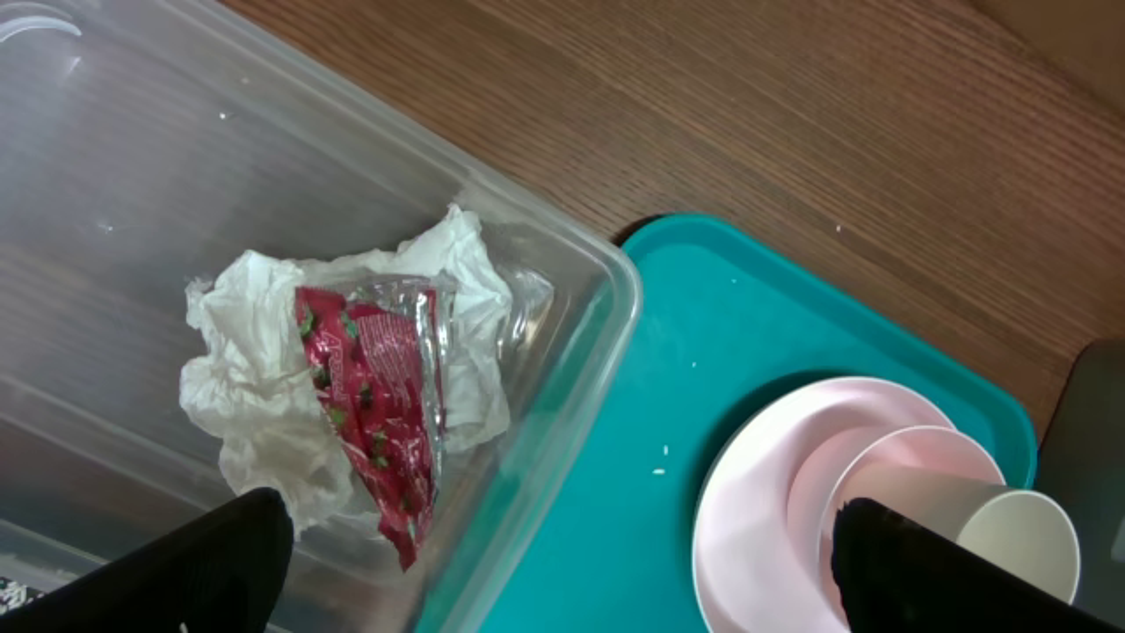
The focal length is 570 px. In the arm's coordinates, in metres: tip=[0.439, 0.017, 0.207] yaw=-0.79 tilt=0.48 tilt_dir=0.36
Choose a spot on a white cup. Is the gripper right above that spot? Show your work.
White cup: pixel (1009, 524)
Going straight down, the gripper lands at: (484, 379)
Offset right in the picture ≈ 0.234 m
Offset up in the picture ≈ -0.063 m
Picture right, in the arm's axes = (cos(yaw), sin(yaw)) = (cos(-0.79), sin(-0.79)) = (0.704, -0.710)
Picture up, in the arm's axes = (-sin(yaw), cos(yaw)) = (0.710, 0.704)
Move = offset right * picture right + offset up * picture up = 0.234 * (0.704, -0.710) + (-0.063) * (0.710, 0.704) = (0.120, -0.210) m
Target = tip + move = (0.439, 0.017) + (0.120, -0.210) = (0.559, -0.193) m
Length of the move = sqrt(0.120^2 + (-0.210)^2) = 0.242 m
Lined up (within 0.02 m)? 0.242 >= 0.02, so no
